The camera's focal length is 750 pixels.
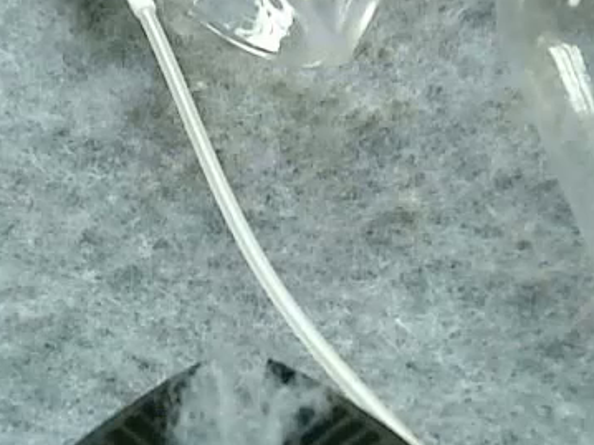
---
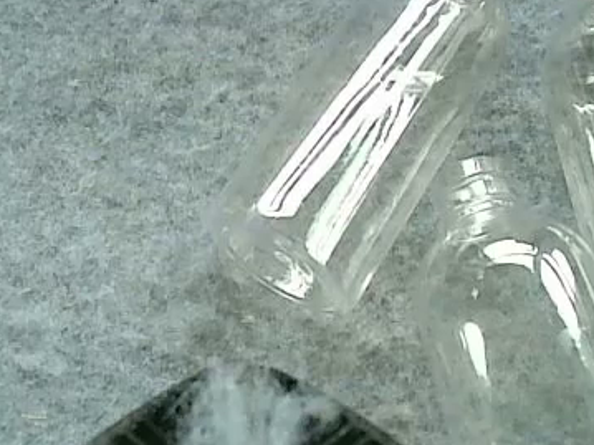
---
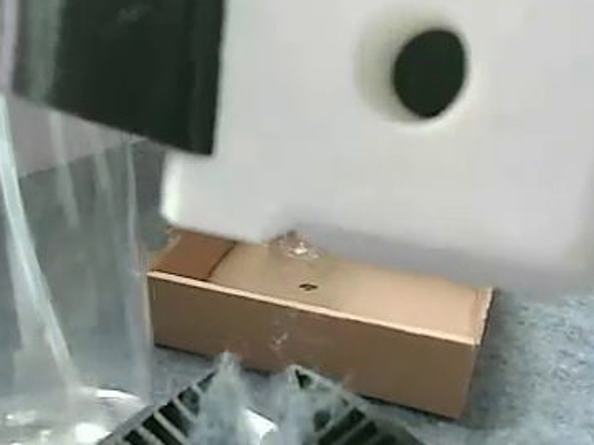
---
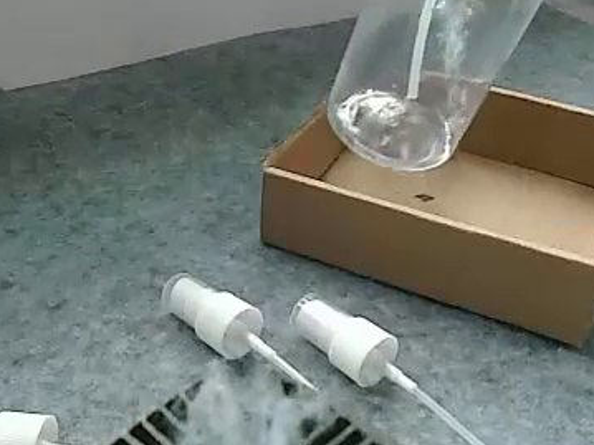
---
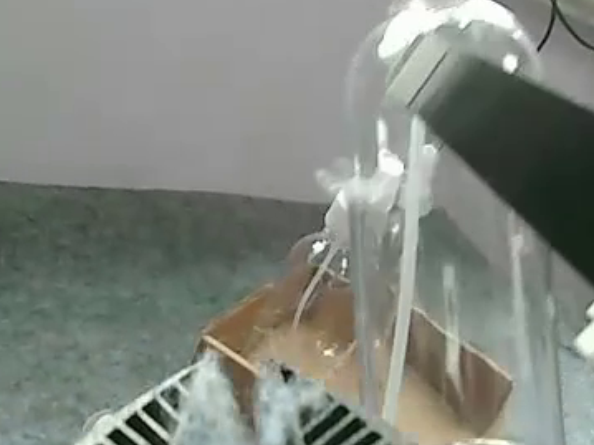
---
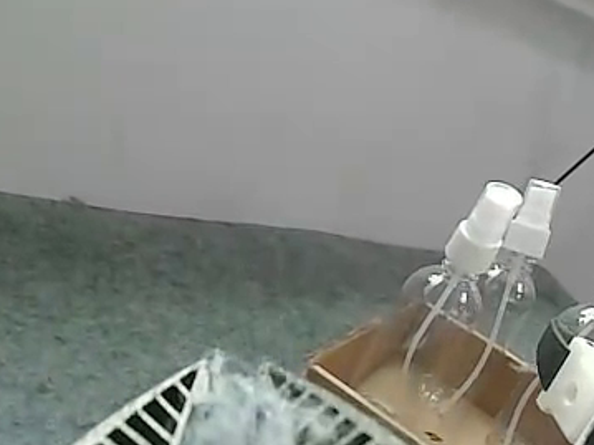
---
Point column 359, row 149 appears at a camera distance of 0.59 metres.
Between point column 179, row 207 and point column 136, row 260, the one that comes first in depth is point column 136, row 260.
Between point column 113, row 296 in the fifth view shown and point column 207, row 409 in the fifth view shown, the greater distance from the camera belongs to point column 113, row 296 in the fifth view shown.
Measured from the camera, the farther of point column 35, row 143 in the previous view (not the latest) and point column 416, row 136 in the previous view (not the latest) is point column 35, row 143 in the previous view (not the latest).
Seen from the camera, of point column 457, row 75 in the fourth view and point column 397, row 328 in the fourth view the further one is point column 397, row 328 in the fourth view.
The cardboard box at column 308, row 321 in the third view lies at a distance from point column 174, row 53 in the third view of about 0.26 metres.
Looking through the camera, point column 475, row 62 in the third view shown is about 0.06 metres away.
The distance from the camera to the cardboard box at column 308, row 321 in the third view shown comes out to 0.32 metres.
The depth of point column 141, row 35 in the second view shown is 0.23 metres.
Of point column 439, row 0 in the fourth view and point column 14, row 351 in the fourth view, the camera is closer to point column 439, row 0 in the fourth view.
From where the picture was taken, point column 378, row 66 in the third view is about 0.07 metres away.
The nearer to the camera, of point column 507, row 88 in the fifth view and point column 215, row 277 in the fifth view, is point column 507, row 88 in the fifth view.
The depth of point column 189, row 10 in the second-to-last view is 0.51 metres.
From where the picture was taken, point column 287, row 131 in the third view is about 0.07 metres away.
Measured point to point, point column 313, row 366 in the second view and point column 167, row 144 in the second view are 0.08 metres apart.
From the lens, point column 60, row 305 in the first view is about 0.14 metres away.
